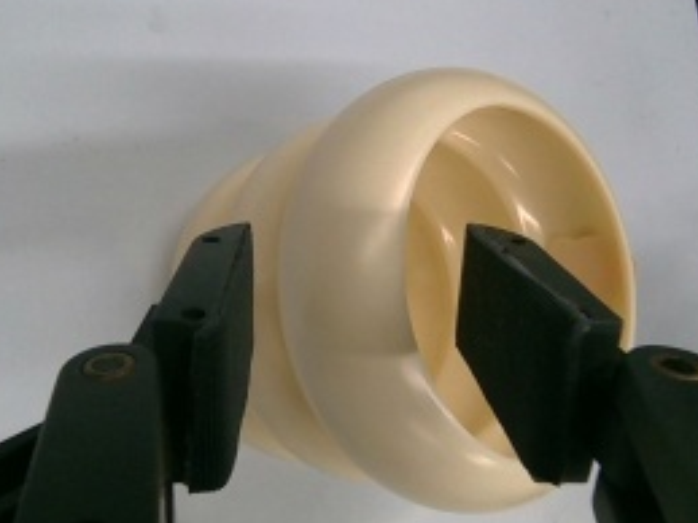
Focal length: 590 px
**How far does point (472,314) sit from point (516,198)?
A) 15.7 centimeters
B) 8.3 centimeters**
B) 8.3 centimeters

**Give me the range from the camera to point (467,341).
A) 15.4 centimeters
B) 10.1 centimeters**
B) 10.1 centimeters

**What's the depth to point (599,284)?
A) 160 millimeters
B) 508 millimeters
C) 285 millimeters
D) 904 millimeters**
A) 160 millimeters

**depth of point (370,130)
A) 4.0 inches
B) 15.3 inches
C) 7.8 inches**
A) 4.0 inches

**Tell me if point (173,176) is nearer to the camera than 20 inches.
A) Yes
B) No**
A) Yes

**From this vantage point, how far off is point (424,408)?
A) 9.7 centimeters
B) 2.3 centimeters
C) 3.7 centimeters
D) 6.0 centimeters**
A) 9.7 centimeters

